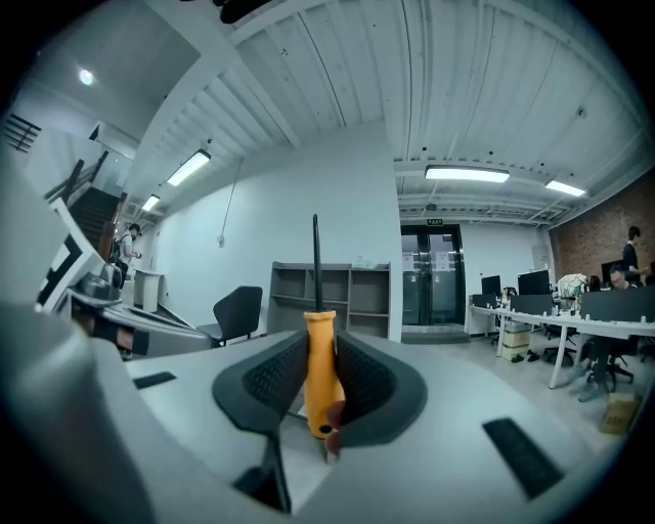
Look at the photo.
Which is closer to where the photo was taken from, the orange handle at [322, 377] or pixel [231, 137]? the orange handle at [322, 377]
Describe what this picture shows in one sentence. A gripper with two dark jaws holds a screwdriver-like tool upright in a bright office with white walls, desks, monitors and a few people in the background.
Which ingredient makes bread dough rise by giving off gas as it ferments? Yeast
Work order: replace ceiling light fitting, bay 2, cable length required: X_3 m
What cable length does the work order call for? The work order calls for a cable length of X_3 m.
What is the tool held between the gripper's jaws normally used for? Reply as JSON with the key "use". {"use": "turning screws"}
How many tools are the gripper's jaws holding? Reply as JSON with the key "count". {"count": 1}
